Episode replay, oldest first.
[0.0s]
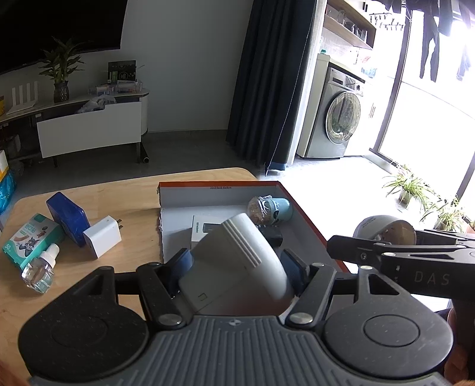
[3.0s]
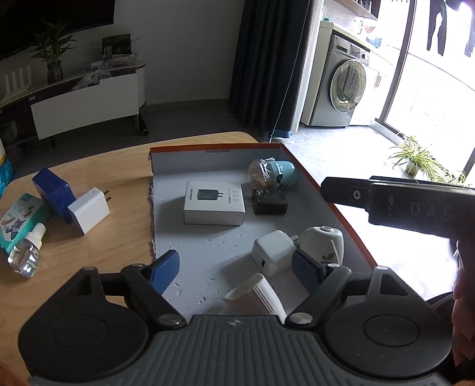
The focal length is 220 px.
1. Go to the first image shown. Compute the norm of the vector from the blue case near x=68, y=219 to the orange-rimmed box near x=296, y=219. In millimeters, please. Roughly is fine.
361 millimetres
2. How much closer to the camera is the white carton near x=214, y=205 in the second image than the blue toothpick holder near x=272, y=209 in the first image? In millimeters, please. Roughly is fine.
86 millimetres
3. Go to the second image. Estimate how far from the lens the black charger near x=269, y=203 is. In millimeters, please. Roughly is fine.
300 millimetres
